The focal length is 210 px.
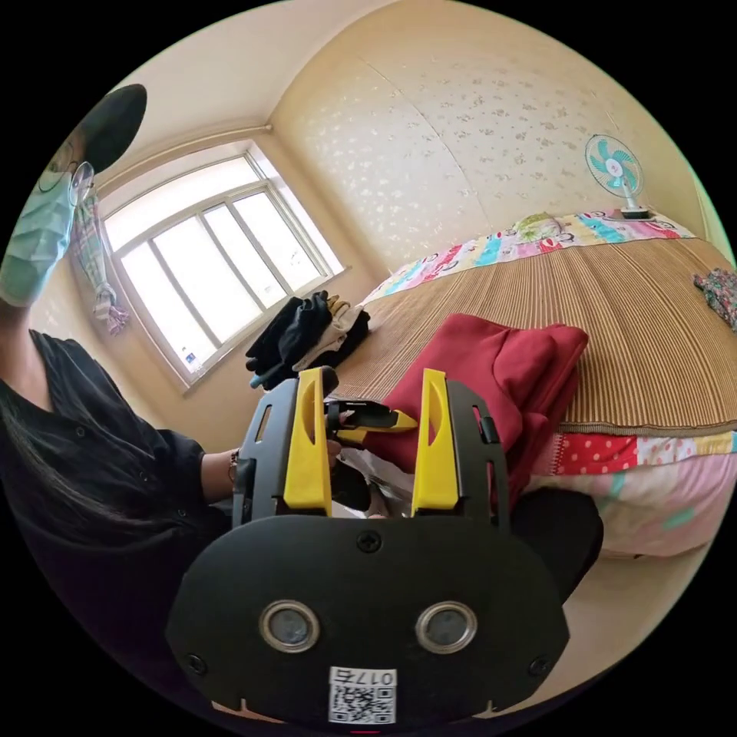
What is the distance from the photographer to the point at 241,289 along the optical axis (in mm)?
1939

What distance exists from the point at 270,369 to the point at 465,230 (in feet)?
6.522

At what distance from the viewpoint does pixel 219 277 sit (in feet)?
5.838

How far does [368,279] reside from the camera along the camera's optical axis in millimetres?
2629

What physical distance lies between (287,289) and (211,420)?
1.593 metres

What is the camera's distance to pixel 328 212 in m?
2.313

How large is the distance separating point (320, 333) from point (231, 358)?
59.33 inches

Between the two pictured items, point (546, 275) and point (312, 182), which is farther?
point (312, 182)

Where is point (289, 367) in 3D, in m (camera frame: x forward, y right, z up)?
(0.939, -0.363, 0.029)

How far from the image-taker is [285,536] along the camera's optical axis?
4.5 cm

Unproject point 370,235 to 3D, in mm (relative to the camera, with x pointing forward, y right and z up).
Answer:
(2286, 16, 1659)

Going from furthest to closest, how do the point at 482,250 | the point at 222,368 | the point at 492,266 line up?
the point at 222,368, the point at 482,250, the point at 492,266

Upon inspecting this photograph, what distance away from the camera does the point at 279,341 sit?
3.034ft

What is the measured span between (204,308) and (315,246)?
1.477 metres

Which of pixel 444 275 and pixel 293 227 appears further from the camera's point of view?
pixel 293 227

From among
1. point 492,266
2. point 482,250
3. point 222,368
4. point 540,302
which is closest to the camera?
point 540,302

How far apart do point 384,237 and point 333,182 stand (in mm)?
985

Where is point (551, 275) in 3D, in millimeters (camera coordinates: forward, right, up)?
(555, 650, 348)

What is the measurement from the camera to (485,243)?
4.393 feet

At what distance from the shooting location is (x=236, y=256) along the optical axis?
6.161 feet

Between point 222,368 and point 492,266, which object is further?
point 222,368

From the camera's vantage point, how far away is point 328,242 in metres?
2.341

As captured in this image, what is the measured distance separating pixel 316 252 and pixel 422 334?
225.4 cm
